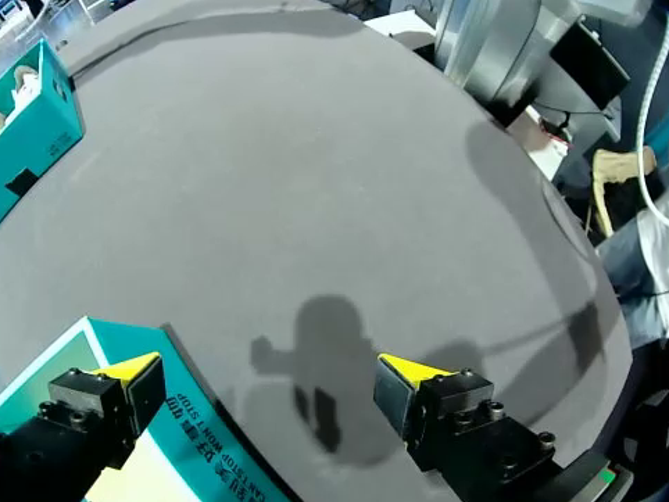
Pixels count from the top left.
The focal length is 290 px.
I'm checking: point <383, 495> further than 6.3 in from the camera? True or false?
True.
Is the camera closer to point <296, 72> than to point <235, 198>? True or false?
False.
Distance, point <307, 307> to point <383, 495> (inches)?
Approx. 10.2 in.
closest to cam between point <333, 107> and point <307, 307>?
Point <307, 307>.
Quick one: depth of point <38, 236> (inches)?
Approx. 11.6 in.
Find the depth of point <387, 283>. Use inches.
Approx. 13.2 in.
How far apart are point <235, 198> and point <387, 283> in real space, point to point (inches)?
Approx. 8.3 in.
